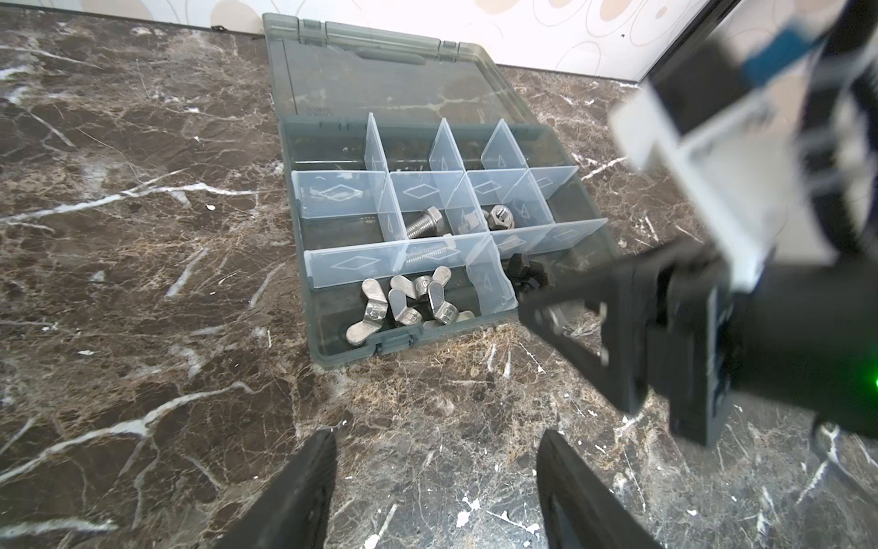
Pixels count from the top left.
- estimated depth of the open lid near column 380, row 80: 38.6 cm
- fingertips to the organiser box near column 341, row 354 along approach axis: 8.9 cm
- hand-cam up/down offset from the tool axis to the open lid near column 380, row 80: Up 11.5 cm
